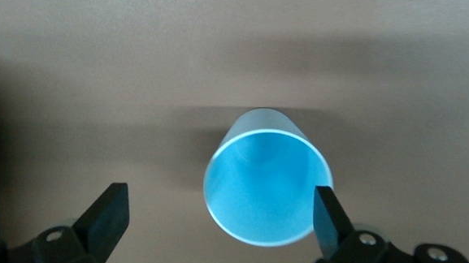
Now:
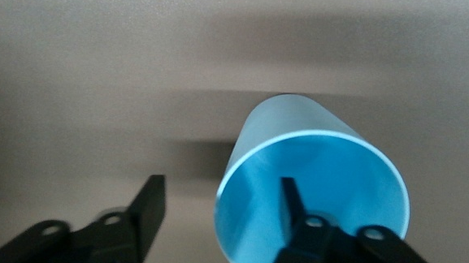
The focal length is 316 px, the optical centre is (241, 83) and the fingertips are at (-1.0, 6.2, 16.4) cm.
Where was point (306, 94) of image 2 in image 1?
[276, 108]
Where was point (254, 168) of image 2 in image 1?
[236, 162]
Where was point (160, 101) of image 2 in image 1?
[167, 115]
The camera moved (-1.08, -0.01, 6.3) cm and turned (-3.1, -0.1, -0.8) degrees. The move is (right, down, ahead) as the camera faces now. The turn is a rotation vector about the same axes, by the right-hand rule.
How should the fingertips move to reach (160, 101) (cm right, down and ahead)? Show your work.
Same point in image 1: (167, 115)
Lens distortion: small
Corrected for the turn = (167, 115) rotated by (3.1, 0.1, 0.8) degrees = (168, 97)
Disparity in x = 168 − 160 = 8 px, too small to triangulate
Depth ≈ 20.1 cm
Right of the camera = (x − centre x) × depth / focal length = (160 − 241) × 20.1 / 316 = -5.2 cm
Down from the camera = (y − centre y) × depth / focal length = (101 − 83) × 20.1 / 316 = 1.1 cm
Offset = (right, down, depth) − fingertips = (-5.2, 1.1, 20.1) − (-1.0, 6.2, 16.4) = (-4.2, -5.1, 3.7) cm
Would closing now pinch that exact spot? no
